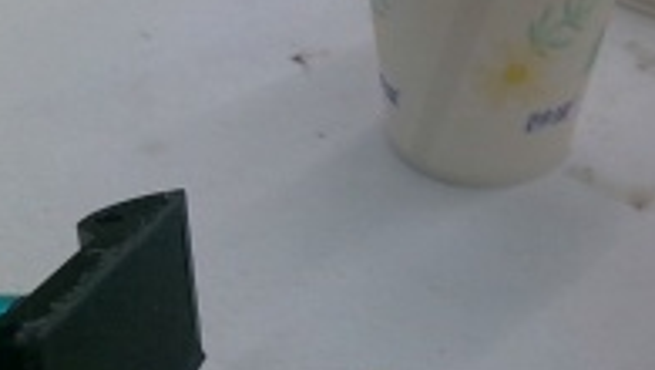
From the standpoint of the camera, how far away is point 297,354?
0.502 ft

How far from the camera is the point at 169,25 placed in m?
0.273

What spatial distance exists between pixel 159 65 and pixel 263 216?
0.087 m

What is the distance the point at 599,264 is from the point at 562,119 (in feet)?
0.129

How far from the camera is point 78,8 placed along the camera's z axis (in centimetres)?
28.6

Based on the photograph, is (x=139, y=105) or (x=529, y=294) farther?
(x=139, y=105)

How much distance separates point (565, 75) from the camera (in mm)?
171

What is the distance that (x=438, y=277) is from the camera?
168mm

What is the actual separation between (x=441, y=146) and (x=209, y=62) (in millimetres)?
99

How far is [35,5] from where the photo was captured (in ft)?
0.949

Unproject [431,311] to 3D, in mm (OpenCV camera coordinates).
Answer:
(23, 28, 160)

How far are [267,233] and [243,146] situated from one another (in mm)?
39

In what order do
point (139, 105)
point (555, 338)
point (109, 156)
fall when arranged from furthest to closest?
point (139, 105)
point (109, 156)
point (555, 338)

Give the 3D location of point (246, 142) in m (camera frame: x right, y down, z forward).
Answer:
(-0.022, -0.012, 0.214)

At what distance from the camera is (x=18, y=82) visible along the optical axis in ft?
0.808

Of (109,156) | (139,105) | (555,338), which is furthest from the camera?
(139,105)

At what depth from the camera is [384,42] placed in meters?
0.182

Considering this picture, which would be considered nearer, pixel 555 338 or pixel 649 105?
pixel 555 338

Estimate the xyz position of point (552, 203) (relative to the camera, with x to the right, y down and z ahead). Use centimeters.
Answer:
(5.9, 0.5, 18.6)

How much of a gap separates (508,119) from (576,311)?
4.9 cm

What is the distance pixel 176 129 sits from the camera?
0.221m

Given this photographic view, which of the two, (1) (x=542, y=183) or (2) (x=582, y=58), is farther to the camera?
(1) (x=542, y=183)

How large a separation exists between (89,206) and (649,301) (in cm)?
14.1
